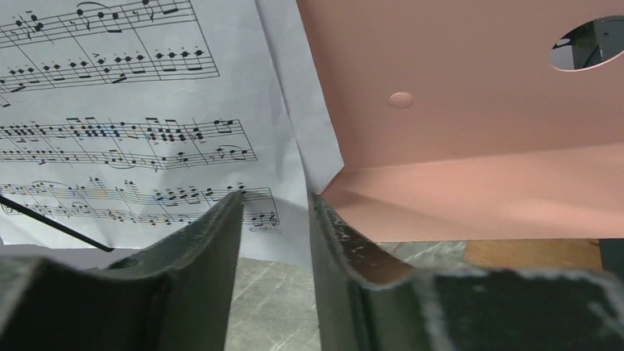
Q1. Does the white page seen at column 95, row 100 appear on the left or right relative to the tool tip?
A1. left

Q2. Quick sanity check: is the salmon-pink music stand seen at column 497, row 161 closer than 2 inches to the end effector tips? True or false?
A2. false

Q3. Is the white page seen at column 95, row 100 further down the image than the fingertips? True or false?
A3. false

